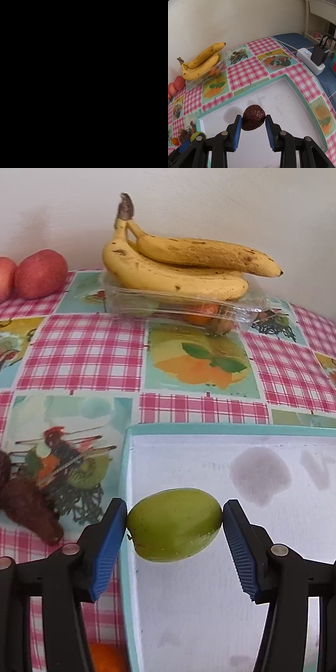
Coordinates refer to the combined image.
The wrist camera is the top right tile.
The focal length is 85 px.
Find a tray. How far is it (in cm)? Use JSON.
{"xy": [292, 83], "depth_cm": 19.7}
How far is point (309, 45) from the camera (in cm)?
28.9
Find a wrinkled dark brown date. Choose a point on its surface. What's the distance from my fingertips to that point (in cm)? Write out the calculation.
Where the fingertips would meet: pixel (253, 118), depth ≈ 12.9 cm
Wrinkled dark brown date: pixel (253, 118), depth ≈ 10.9 cm
Forward = object depth - fingertip depth = 10.9 - 12.9 = -2.0 cm
Right of the fingertips ≈ 0.0 cm
Down from the fingertips ≈ -0.7 cm
Straight-line distance = sqrt(forward^2 + right^2 + down^2) = sqrt((-2.0)^2 + 0.0^2 + (-0.7)^2) = 2.1 cm
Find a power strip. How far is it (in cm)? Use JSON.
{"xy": [310, 61], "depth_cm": 21.7}
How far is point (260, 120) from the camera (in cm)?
11.1
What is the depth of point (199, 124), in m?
0.211
